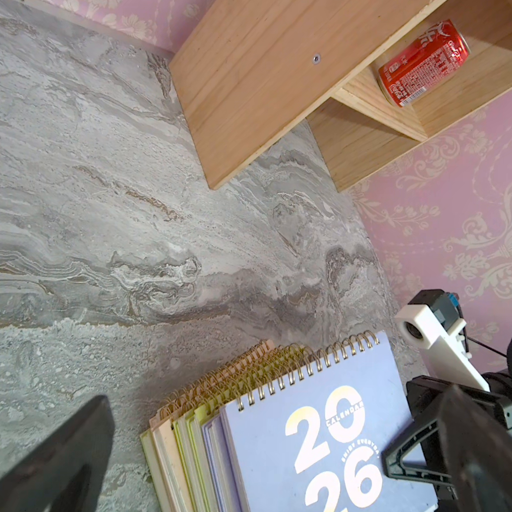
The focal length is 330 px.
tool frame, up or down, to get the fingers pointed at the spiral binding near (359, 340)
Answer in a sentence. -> In the end effector's frame, the vertical direction toward the spiral binding near (359, 340) is down.
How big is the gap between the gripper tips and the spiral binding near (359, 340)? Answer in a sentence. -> From the fingertips, the distance to the spiral binding near (359, 340) comes to 20.7 cm.
